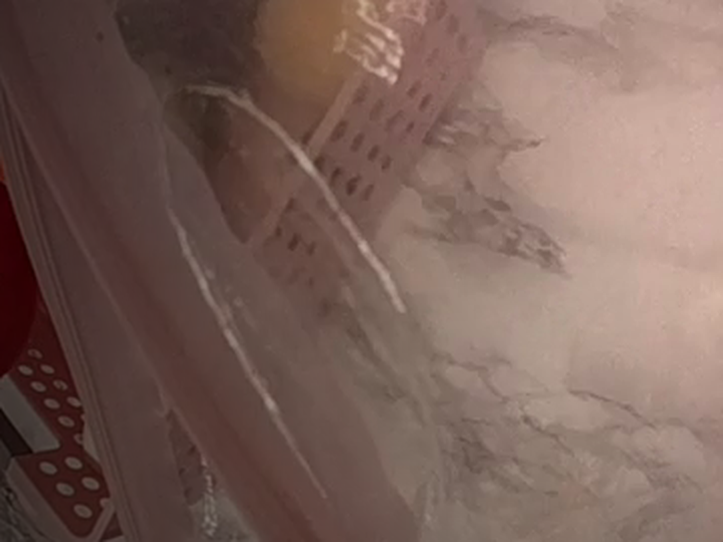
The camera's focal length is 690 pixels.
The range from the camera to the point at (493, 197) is 11.3in.
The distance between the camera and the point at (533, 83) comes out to 11.2in.
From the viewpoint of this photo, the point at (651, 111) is 10.3in away.
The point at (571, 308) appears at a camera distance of 10.5in.
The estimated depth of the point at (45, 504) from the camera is 10.7in.
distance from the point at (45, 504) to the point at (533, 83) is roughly 11.1in
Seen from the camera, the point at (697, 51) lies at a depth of 10.1in.
